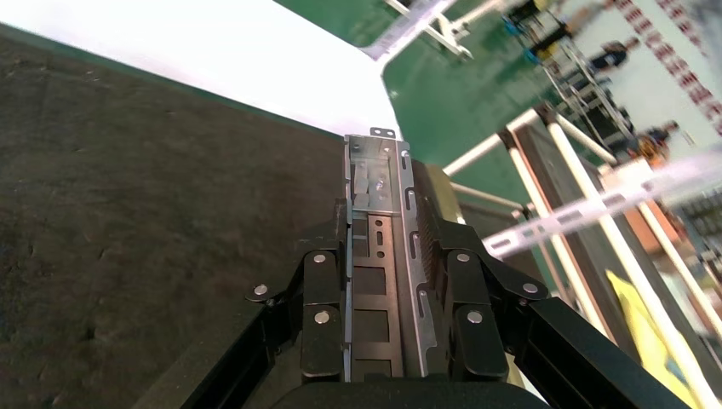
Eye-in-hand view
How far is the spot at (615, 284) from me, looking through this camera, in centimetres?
81.5 cm
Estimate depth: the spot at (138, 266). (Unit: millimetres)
197 mm
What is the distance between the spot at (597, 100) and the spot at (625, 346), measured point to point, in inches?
189.7 in
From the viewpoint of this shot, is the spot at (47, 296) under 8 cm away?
nope
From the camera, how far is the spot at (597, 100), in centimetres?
459.1 cm
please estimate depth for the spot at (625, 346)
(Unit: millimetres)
749 mm
